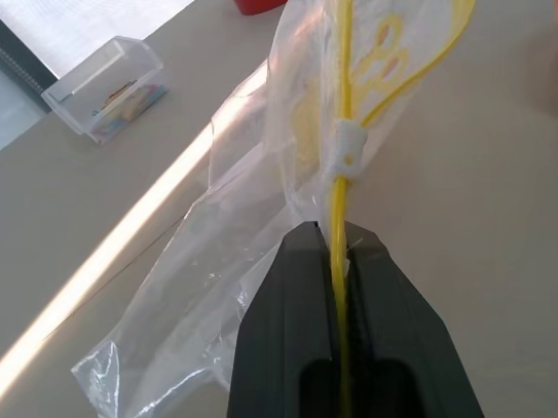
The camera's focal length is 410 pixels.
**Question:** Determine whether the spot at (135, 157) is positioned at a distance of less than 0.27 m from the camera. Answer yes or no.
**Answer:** No.

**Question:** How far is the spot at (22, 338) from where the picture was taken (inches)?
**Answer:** Around 10.5 in.

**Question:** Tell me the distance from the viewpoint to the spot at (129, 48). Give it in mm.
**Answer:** It's about 455 mm away.

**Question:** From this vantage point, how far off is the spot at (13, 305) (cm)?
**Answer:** 29.9 cm or so.

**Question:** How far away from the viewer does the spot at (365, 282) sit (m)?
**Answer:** It's roughly 0.070 m from the lens.

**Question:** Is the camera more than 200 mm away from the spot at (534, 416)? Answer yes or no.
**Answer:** No.

